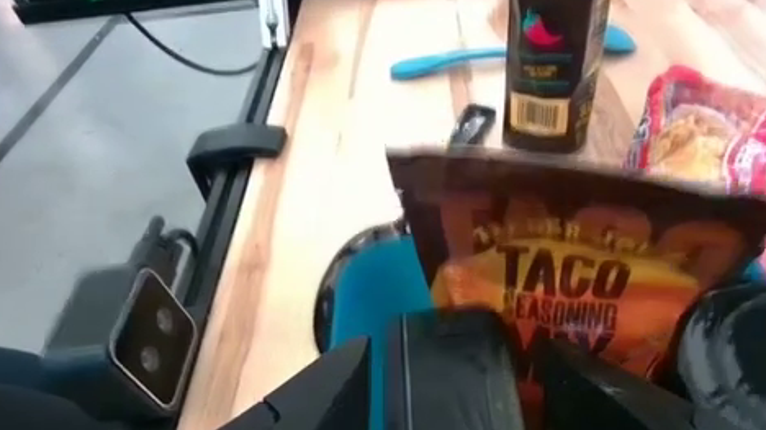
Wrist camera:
Q1. With equal real widths, which would appear narrower in the image: the light-blue utensil seen at (419, 67) or the brown taco seasoning packet seen at (586, 249)?
A1. the light-blue utensil

Q2. A point one quarter of the way from the brown taco seasoning packet seen at (586, 249) toward the light-blue utensil seen at (419, 67) lies on which side of the brown taco seasoning packet seen at (586, 249), right or left?
A2. left

Q3. Counting the light-blue utensil seen at (419, 67) and the brown taco seasoning packet seen at (586, 249), how many lie further left in the image than the brown taco seasoning packet seen at (586, 249): none or one?
A3. one

Q4. Towing the light-blue utensil seen at (419, 67) and the brown taco seasoning packet seen at (586, 249) away from the lens together, is the light-blue utensil seen at (419, 67) the trailing one?
A4. no

